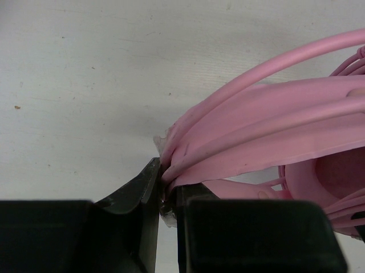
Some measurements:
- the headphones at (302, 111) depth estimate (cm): 9
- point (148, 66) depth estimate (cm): 26
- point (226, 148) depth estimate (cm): 10
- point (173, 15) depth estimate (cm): 25
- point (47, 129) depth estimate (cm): 27
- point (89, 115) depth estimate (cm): 27
